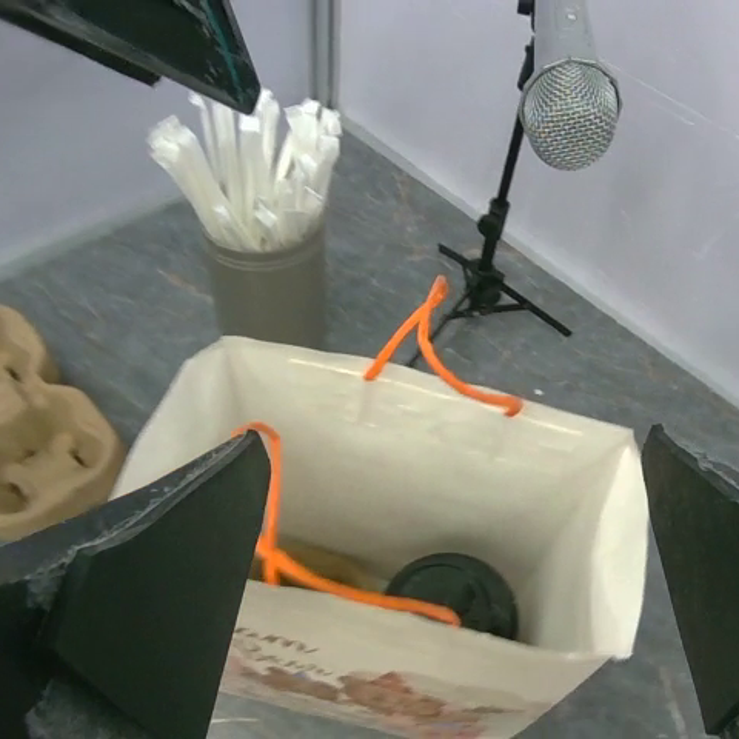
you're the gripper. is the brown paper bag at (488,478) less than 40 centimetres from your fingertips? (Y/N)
Y
